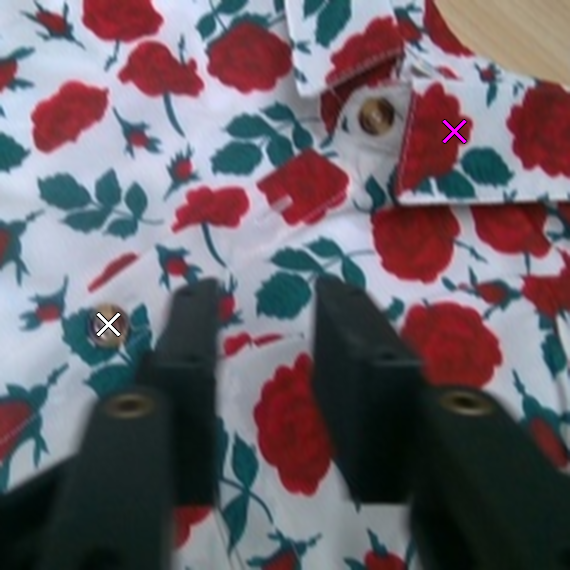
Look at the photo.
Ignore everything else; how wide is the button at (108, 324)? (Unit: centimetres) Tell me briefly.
1.2 cm or so.
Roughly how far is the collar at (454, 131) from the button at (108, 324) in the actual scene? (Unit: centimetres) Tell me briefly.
13.3 cm or so.
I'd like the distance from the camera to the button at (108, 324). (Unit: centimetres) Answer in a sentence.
That's 16.1 cm.
